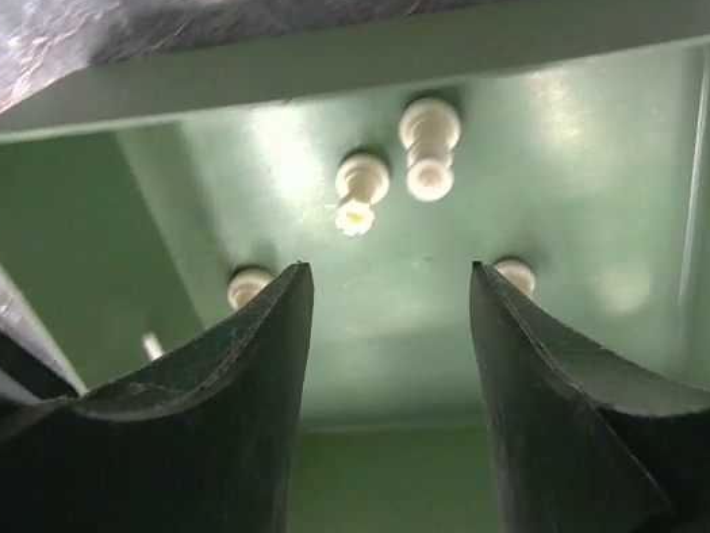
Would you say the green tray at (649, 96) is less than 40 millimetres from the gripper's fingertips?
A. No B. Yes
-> A
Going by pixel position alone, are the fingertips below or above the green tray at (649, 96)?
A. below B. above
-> A
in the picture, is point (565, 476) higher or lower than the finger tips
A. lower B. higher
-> A
